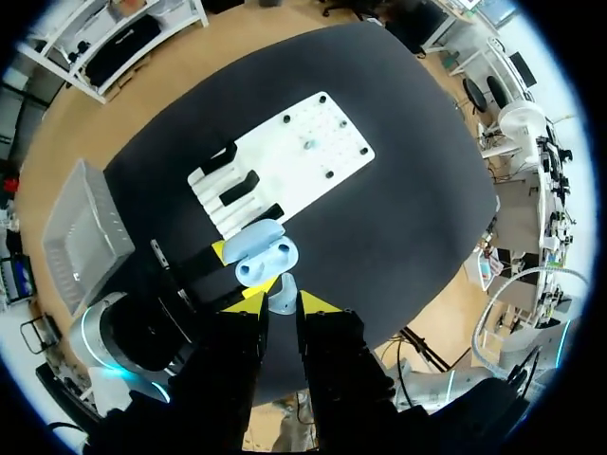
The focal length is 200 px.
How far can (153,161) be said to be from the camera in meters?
0.307

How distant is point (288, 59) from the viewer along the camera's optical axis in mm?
318

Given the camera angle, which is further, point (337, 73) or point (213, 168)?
point (337, 73)

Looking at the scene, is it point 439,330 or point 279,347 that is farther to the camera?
point 439,330

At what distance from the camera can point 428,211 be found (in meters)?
0.341

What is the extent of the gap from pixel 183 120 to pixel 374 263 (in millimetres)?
446

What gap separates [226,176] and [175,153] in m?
0.117

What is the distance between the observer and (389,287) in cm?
33.9

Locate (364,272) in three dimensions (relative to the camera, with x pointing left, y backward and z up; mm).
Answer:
(-132, -335, -91)

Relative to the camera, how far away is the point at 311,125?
319mm

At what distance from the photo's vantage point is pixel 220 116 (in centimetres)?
31.4

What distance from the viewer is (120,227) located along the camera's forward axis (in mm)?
296

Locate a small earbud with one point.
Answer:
(281,295)

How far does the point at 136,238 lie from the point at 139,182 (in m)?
0.110

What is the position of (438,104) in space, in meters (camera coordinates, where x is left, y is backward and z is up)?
(-0.379, -0.343, 0.299)

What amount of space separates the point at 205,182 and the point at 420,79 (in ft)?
1.870

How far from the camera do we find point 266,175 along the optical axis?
315mm
